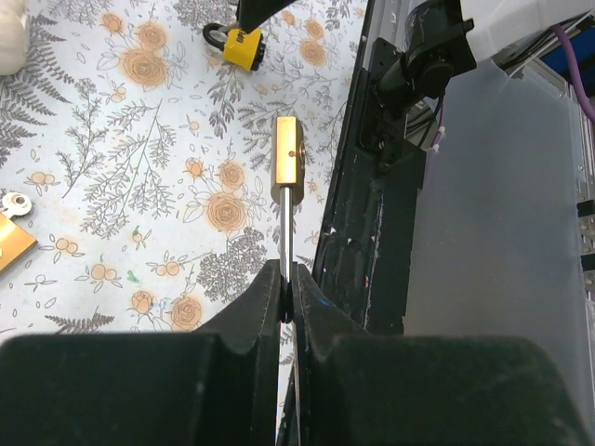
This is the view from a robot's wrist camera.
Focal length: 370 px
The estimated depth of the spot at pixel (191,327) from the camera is 12.9 inches.
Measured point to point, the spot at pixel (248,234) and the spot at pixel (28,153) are 8.1 inches apart.
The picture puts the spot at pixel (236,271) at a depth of 14.1 inches.
